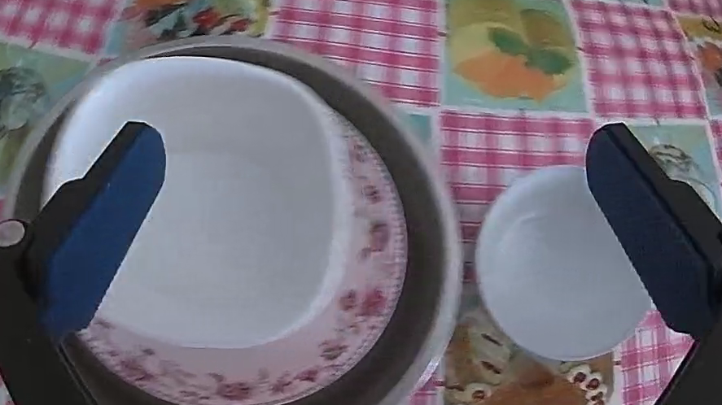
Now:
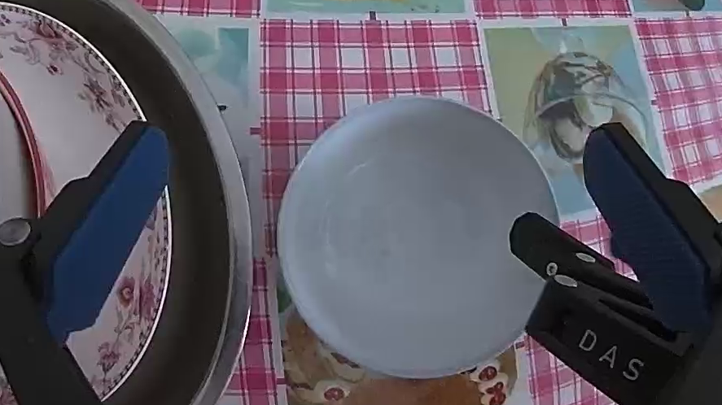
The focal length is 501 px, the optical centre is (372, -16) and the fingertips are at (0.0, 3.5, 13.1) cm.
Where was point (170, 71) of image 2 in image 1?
[401, 140]
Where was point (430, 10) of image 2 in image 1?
[562, 109]
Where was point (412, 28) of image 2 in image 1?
[549, 122]
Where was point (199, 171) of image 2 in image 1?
[417, 215]
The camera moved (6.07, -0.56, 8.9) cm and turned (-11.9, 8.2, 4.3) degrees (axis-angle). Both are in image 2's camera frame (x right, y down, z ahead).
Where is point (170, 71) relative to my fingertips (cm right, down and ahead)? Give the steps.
Match in image 1: (401, 140)
Lens distortion: too large to triangulate
Depth by eye ≈ 18.2 cm
Right of the camera ≈ -7.9 cm
Down from the camera ≈ 3.4 cm
From the fingertips = (right, down, depth) - fingertips = (-7.9, 3.4, 18.2) - (0.0, 3.5, 13.1) = (-7.9, -0.1, 5.1) cm
Would closing now pinch that exact spot? no
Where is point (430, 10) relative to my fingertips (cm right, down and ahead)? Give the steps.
Match in image 1: (562, 109)
Lens distortion: too large to triangulate
Depth by eye ≈ 28.8 cm
Right of the camera = (x - centre x) * depth / focal length = (430 - 372) * 28.8 / 501 = 3.3 cm
Down from the camera = (y - centre y) * depth / focal length = (10 - (-16)) * 28.8 / 501 = 1.5 cm
From the fingertips = (right, down, depth) - fingertips = (3.3, 1.5, 28.8) - (0.0, 3.5, 13.1) = (3.3, -2.0, 15.7) cm
Would closing now pinch that exact spot? no
